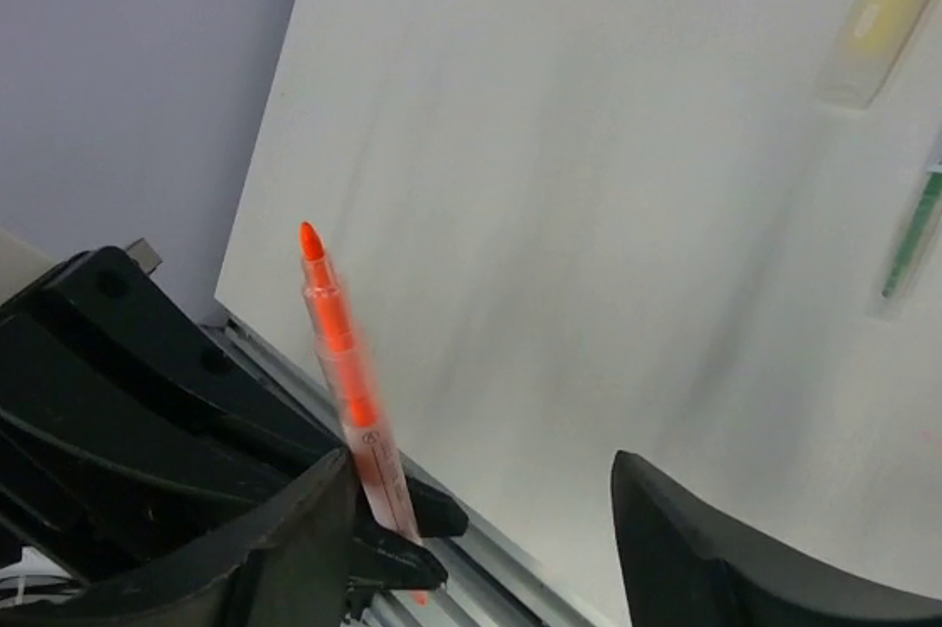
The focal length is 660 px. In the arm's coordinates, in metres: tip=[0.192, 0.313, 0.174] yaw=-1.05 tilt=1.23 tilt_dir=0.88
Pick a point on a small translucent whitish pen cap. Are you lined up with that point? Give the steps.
Small translucent whitish pen cap: pixel (888, 5)
Going straight down, the gripper lands at: (782, 490)
Offset right in the image: about 0.063 m
Offset up in the image: about 0.176 m
Image right, in the arm's axes = (cos(yaw), sin(yaw)) = (cos(-1.05), sin(-1.05)) = (0.498, -0.867)
Image up, in the arm's axes = (-sin(yaw), cos(yaw)) = (0.867, 0.498)
Move = offset right * image right + offset up * image up = 0.063 * (0.498, -0.867) + 0.176 * (0.867, 0.498) = (0.184, 0.033) m
New position = tip + move = (0.192, 0.313) + (0.184, 0.033) = (0.376, 0.346) m
Length of the move = sqrt(0.184^2 + 0.033^2) = 0.187 m
Lined up (within 0.02 m)? 0.187 >= 0.02, so no
